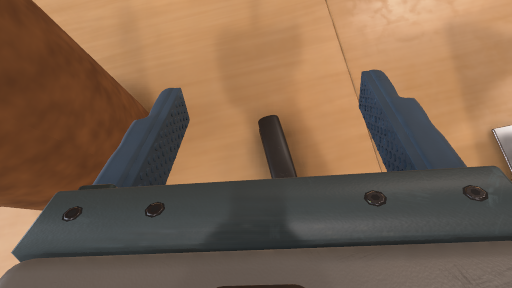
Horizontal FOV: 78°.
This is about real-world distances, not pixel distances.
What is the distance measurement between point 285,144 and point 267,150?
2.8 centimetres

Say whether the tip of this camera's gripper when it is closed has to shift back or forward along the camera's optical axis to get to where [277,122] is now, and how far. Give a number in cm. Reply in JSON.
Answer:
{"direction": "forward", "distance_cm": 32.2}

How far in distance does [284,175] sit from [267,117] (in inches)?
3.91

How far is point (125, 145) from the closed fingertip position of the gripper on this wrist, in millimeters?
74

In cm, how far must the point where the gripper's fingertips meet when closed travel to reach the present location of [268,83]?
40.1

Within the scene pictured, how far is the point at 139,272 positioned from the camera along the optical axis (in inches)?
2.40

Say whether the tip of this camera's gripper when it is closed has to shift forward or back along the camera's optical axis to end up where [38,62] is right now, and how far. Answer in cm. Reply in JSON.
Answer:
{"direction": "forward", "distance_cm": 12.5}

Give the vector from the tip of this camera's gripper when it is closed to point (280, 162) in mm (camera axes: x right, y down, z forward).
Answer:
(27, 50, 289)

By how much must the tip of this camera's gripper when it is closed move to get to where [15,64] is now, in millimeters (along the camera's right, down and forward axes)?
(-207, -42, 103)

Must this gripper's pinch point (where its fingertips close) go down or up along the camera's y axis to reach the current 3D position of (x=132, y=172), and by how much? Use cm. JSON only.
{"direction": "down", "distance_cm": 3.4}

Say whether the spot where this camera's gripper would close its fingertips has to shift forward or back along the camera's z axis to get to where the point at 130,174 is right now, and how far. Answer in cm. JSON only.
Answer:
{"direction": "back", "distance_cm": 5.4}

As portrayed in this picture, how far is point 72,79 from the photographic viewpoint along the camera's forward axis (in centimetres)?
33.1

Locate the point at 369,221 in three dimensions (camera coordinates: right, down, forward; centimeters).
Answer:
(2.3, 1.6, 6.5)

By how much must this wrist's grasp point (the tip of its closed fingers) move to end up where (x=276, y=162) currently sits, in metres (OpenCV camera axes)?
(0.022, 0.050, 0.290)

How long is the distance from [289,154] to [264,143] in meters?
0.041

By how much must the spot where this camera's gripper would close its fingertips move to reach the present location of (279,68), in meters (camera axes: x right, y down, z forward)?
(0.034, -0.109, 0.399)

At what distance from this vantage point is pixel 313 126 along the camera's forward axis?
20.53 inches

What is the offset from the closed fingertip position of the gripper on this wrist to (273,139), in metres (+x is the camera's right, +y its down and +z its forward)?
(0.018, 0.017, 0.306)

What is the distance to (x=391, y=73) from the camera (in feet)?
1.748

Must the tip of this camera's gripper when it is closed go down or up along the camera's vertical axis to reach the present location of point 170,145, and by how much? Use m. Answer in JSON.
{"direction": "down", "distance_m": 0.025}
